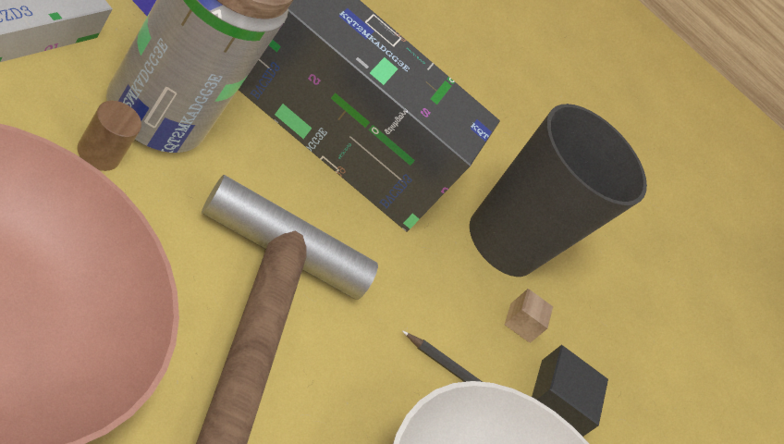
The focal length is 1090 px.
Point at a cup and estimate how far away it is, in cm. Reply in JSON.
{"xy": [554, 195], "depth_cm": 72.3}
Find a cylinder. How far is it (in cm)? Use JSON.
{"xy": [109, 135], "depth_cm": 61.5}
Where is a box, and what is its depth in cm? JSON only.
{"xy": [369, 105], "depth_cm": 71.1}
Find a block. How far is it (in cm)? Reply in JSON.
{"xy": [571, 389], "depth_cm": 71.6}
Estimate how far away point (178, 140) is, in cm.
66.0
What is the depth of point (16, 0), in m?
0.640
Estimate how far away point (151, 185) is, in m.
0.652
